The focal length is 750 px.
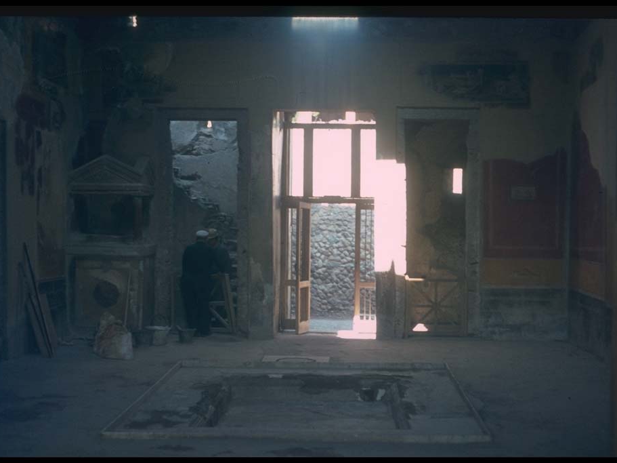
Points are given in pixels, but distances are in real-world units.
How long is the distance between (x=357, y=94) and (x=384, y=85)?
371 millimetres

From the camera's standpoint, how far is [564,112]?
9.89 metres

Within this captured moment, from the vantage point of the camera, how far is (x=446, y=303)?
10.4 meters

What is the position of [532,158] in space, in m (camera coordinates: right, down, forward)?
(2.98, -0.96, 9.94)

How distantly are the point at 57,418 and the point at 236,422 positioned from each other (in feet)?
4.78

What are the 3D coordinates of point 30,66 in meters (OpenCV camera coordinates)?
(-3.19, -1.90, 8.66)

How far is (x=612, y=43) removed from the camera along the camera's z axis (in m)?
8.34

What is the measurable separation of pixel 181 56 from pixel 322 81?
1.92m

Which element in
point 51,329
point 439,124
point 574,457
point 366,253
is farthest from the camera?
point 366,253

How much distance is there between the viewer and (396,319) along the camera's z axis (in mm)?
10073

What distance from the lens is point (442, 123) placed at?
10.2 m

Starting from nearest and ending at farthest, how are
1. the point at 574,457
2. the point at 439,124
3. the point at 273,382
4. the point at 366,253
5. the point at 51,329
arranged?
the point at 574,457
the point at 273,382
the point at 51,329
the point at 439,124
the point at 366,253

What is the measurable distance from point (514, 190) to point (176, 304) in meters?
4.89

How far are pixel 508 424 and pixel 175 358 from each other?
4.08m

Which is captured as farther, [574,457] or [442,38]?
[442,38]

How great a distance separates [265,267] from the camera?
33.0ft

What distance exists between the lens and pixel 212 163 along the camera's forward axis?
11729mm

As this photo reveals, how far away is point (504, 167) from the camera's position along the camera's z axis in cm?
995

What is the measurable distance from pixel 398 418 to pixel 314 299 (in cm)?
925

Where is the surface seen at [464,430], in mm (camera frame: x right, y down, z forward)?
(1116, 1422, 5359)

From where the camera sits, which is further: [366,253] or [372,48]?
[366,253]

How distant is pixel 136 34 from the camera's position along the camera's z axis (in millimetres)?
10081
